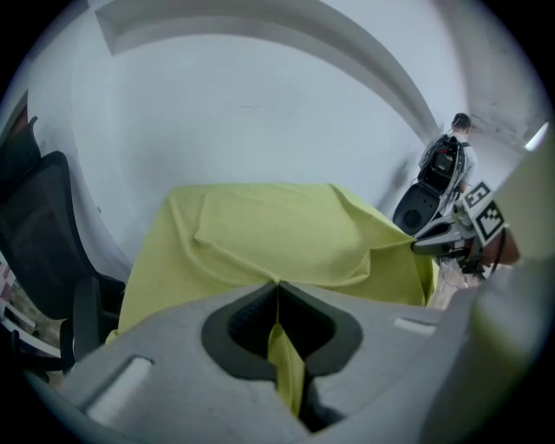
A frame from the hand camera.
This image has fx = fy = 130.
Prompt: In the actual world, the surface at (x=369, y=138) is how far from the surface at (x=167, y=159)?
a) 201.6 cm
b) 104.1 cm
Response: b

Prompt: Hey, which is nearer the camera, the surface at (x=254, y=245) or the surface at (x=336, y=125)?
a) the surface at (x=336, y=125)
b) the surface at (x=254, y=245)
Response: b

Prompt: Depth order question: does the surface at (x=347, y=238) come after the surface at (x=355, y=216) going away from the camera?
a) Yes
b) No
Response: b

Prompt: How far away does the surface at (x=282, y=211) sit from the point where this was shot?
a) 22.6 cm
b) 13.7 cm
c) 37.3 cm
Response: c

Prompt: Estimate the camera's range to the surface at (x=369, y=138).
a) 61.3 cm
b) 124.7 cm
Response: a

